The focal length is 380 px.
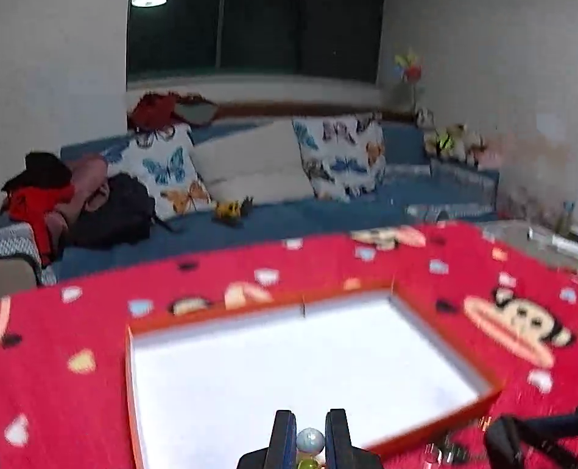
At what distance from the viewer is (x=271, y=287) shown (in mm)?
459

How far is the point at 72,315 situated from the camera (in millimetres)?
393

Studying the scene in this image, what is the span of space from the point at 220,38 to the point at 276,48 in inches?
18.07

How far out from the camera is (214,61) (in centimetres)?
251.8

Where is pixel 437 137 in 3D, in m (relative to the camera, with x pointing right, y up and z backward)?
(1.019, 0.736, -2.474)

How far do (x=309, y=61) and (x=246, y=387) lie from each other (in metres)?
3.00

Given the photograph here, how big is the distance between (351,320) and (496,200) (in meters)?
2.00

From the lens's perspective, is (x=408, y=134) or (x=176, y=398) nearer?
(x=176, y=398)

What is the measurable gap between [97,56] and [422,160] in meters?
2.14

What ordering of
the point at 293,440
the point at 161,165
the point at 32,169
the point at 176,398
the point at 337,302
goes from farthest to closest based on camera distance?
the point at 161,165 > the point at 32,169 > the point at 337,302 > the point at 176,398 > the point at 293,440

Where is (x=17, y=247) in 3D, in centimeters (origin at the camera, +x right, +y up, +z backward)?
(-88.4, 1.6, -99.6)

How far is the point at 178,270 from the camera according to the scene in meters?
0.49

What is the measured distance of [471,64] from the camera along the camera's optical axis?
2236mm

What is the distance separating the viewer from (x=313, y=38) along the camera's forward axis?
2776 mm

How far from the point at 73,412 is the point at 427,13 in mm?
3210

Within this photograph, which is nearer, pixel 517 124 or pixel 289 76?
pixel 517 124

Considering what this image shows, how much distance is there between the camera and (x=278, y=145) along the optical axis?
6.365ft

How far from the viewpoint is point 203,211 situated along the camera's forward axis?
5.575 feet

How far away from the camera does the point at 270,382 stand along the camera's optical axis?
1.002 ft

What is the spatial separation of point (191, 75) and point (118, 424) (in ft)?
8.54

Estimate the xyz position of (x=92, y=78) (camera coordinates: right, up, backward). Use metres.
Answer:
(-1.003, 0.865, -1.642)

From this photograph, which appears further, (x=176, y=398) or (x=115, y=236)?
(x=115, y=236)

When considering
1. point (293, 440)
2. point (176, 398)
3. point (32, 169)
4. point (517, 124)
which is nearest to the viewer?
point (293, 440)
